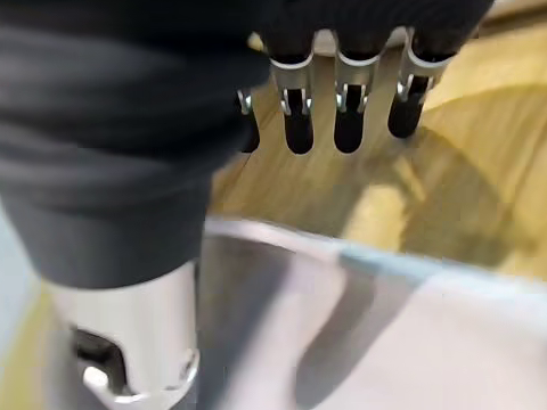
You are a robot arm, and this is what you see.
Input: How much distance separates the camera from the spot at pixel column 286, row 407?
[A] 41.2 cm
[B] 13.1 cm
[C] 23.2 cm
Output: B
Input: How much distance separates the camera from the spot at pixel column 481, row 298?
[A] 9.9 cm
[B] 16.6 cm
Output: A
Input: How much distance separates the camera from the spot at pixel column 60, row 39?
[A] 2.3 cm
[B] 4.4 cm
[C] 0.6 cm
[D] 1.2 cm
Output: B
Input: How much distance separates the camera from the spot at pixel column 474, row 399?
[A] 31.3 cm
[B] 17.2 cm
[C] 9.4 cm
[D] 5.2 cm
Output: C
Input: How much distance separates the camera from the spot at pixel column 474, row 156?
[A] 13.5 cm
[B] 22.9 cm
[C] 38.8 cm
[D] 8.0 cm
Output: A
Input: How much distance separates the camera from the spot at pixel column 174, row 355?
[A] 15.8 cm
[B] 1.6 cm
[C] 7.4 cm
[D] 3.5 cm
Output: C
